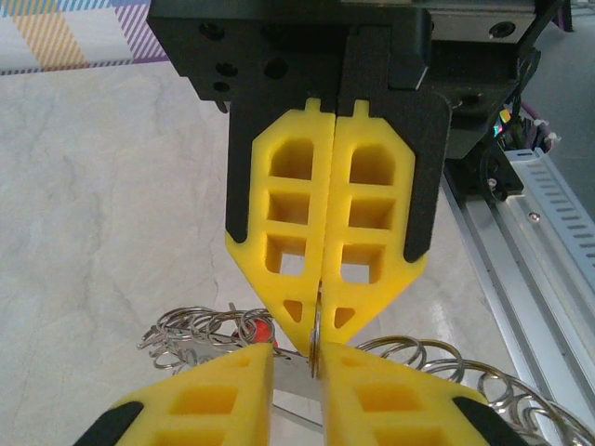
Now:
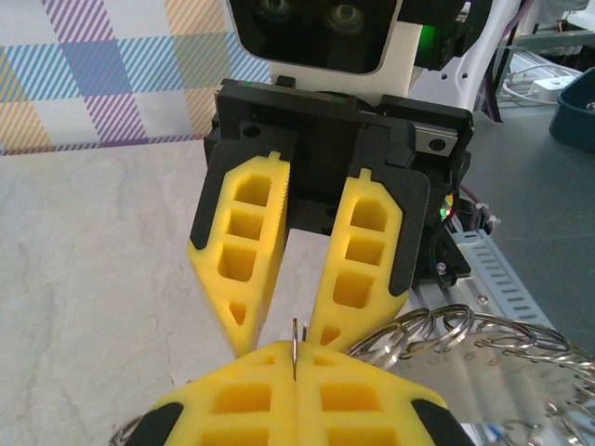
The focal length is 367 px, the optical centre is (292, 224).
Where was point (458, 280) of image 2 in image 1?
[509, 197]
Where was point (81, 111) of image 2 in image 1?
[113, 24]
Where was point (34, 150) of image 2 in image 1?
[70, 67]
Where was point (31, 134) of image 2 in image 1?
[64, 49]
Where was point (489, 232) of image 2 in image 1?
[547, 150]
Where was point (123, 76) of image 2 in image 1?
out of view
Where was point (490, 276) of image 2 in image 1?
[544, 194]
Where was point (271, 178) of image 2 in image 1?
moved
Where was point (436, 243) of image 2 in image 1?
[488, 159]
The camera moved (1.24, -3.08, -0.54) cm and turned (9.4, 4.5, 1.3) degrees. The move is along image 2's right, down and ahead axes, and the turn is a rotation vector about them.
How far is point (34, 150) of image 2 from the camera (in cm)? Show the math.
Match in image 1: (70, 67)
Lens distortion: small
Without the rotation = (70, 67) rotated by (-9.4, -4.5, -1.3) degrees = (39, 133)
Parallax in y = 133 - 150 = -17 px
Pixels from centre = 133 - 224 = -91 px
Depth = (focal length * move down - pixels from centre * move ahead) / parallax = (367 * (-3.08) - (-91) * (-0.54)) / (-17) = (-1130.36 - 49.14) / (-17) = -1179.5 / (-17) = 69.4 cm
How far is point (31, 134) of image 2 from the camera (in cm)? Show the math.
Match in image 1: (64, 49)
Lens distortion: small
Without the rotation = (64, 49) rotated by (-9.4, -4.5, -1.3) degrees = (35, 116)
Parallax in y = 116 - 134 = -18 px
Pixels from centre = 116 - 224 = -108 px
Depth = (focal length * move down - pixels from centre * move ahead) / parallax = (367 * (-3.08) - (-108) * (-0.54)) / (-18) = (-1130.36 - 58.32) / (-18) = -1188.68 / (-18) = 66.0 cm
